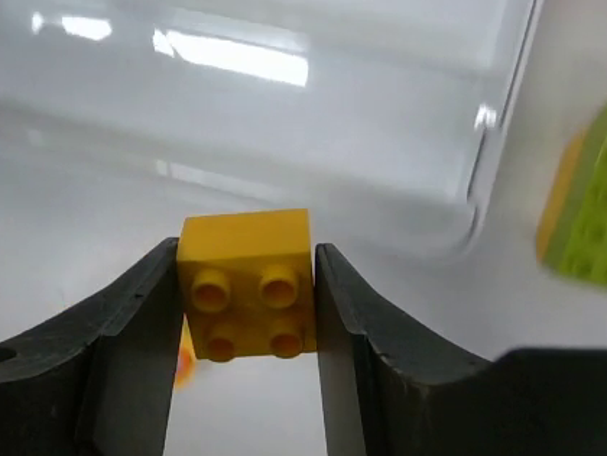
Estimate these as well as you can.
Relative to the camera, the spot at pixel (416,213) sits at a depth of 274 mm.
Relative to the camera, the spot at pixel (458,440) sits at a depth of 44 mm.
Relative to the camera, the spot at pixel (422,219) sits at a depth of 275 mm.
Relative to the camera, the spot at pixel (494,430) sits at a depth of 38 mm.
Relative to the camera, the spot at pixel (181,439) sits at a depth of 312 mm.
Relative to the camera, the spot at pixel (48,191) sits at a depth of 290 mm.
